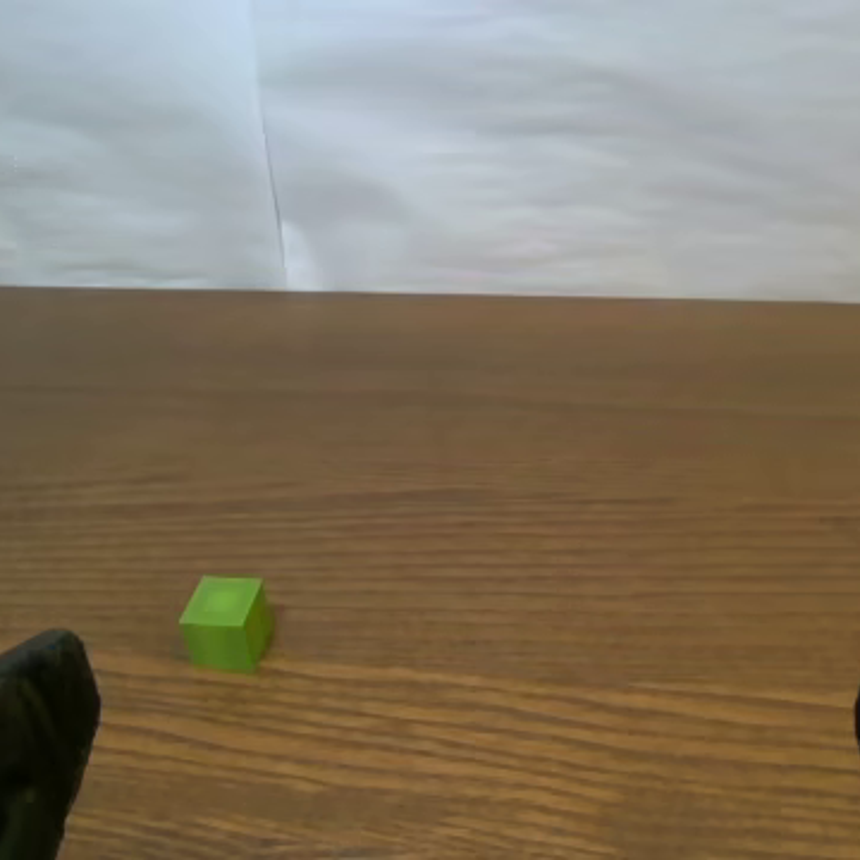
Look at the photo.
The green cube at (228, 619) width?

3.6 centimetres

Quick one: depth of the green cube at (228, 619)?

30.6 centimetres

